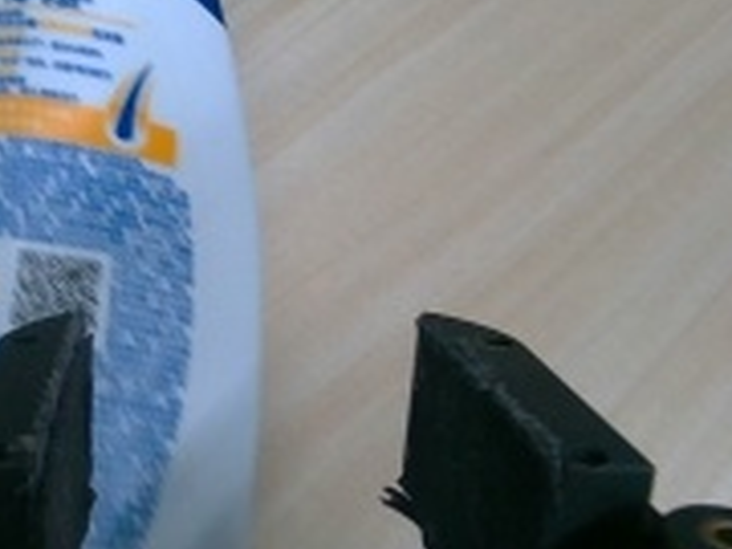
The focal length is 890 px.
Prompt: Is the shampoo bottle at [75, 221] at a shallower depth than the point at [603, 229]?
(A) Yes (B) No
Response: A

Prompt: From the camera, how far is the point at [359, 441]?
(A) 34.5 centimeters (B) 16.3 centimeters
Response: B

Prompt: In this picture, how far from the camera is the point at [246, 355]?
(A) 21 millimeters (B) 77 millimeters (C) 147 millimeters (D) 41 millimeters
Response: C

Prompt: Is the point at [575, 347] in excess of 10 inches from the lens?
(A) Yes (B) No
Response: B

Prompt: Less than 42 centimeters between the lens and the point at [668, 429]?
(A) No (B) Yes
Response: B

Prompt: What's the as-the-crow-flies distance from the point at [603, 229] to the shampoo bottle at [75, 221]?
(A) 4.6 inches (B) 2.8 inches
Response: A

